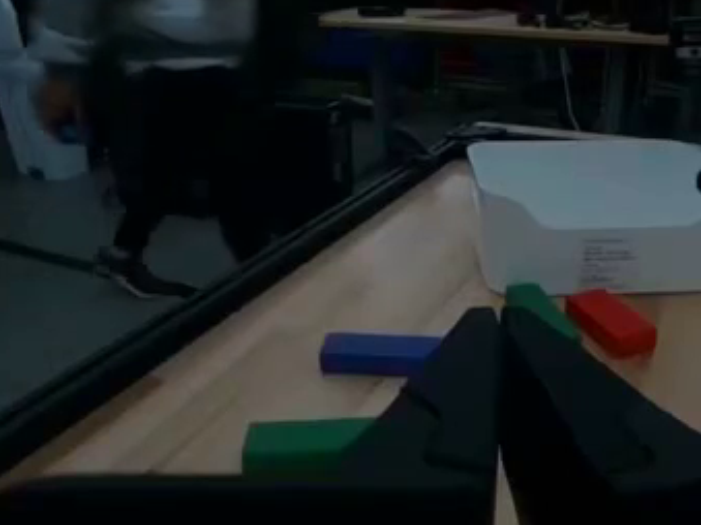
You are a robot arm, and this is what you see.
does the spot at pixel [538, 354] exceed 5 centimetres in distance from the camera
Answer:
Yes.
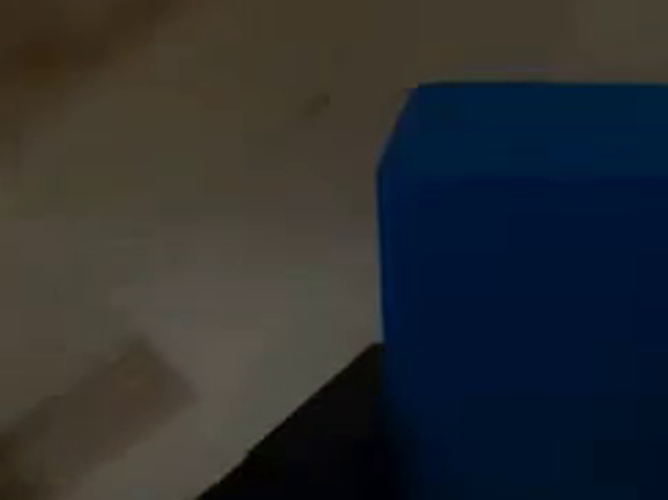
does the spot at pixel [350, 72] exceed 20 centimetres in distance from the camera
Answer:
No.
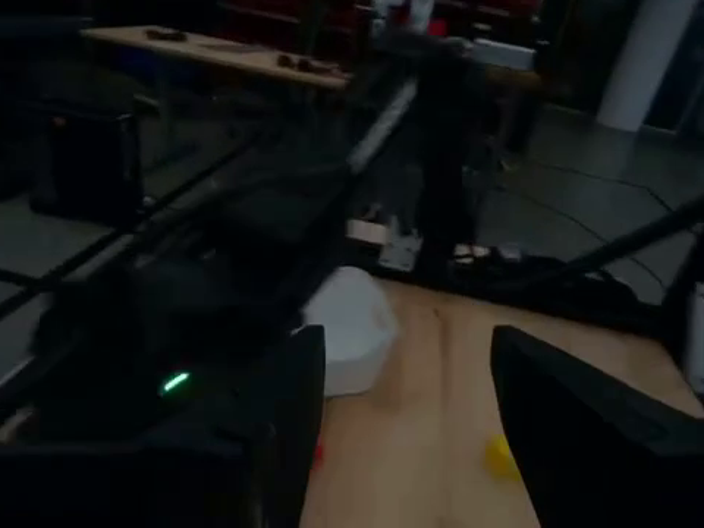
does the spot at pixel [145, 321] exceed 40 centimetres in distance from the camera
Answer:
No.
